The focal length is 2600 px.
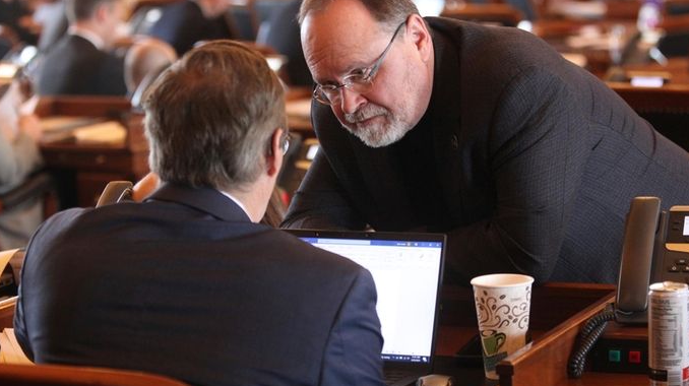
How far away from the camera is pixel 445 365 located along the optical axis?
414 centimetres

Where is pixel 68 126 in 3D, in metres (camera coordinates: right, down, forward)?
(-1.09, -0.26, 10.31)

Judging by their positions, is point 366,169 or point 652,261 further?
point 366,169

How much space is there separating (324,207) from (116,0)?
26.6ft

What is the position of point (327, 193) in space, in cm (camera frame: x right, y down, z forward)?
(-3, 0, 506)

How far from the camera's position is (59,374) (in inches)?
108

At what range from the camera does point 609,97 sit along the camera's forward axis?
4.96 meters

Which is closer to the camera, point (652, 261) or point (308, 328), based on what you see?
point (308, 328)

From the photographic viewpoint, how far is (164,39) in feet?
51.2

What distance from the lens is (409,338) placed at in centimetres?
401

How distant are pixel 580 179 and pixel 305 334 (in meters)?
1.58

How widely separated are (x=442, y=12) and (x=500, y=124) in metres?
10.3

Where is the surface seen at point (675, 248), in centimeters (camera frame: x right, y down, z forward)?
(51, 9, 401)

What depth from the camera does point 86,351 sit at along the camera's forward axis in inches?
129

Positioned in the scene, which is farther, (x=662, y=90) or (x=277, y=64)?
(x=277, y=64)

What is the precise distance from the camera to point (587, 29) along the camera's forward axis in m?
16.0

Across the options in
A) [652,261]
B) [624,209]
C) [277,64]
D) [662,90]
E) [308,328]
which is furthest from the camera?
[277,64]

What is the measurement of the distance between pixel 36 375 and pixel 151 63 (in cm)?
787

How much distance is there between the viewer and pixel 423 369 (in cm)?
401

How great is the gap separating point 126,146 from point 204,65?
610cm

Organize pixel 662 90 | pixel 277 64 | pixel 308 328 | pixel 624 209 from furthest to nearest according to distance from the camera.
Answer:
1. pixel 277 64
2. pixel 662 90
3. pixel 624 209
4. pixel 308 328

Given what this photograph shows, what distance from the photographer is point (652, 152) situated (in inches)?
199

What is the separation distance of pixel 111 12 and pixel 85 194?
3.16m
